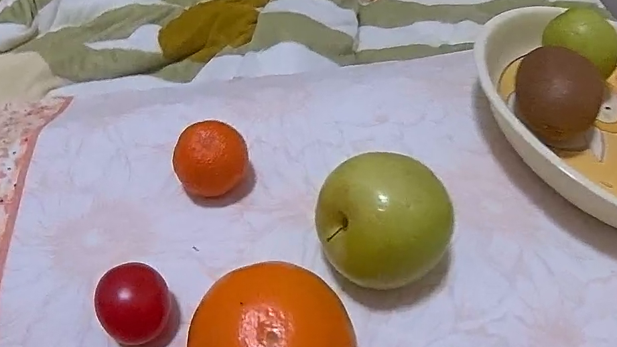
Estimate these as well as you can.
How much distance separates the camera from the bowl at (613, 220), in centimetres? 20.1 centimetres
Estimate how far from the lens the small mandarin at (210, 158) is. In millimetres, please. 226 millimetres
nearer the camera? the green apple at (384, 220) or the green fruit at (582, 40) The green apple
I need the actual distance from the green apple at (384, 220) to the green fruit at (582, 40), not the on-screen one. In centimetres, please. 19.5 centimetres
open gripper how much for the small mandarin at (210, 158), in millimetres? 36 millimetres
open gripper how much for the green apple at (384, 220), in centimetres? 5.3 centimetres
